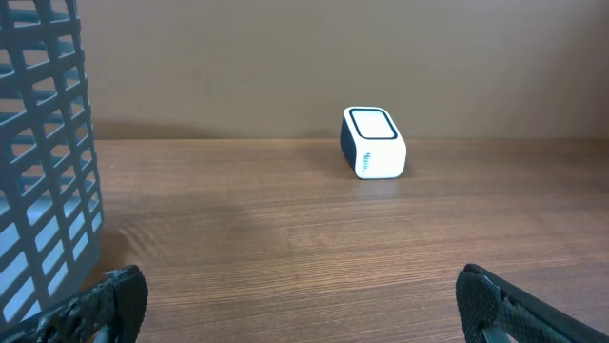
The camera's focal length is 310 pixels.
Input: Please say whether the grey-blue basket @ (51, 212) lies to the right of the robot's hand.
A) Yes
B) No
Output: B
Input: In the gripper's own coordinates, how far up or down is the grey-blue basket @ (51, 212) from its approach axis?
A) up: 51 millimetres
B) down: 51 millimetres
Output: B
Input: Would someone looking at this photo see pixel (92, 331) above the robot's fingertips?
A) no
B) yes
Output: A
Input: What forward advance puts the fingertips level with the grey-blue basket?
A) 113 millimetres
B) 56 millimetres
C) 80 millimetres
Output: A
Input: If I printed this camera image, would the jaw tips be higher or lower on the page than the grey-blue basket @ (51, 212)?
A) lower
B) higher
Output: A
